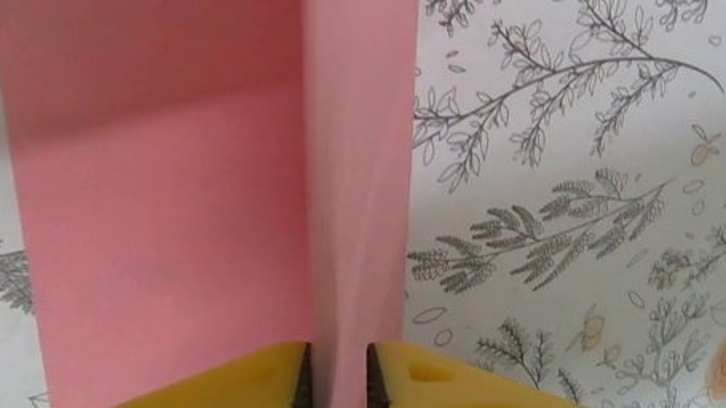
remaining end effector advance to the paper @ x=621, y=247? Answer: 11.2 centimetres.
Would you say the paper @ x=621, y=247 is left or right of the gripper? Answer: Right.
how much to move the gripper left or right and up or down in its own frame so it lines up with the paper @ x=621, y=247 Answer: 10.1 centimetres right, 5.8 centimetres down.
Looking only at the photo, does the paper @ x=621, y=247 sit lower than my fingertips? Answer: No.
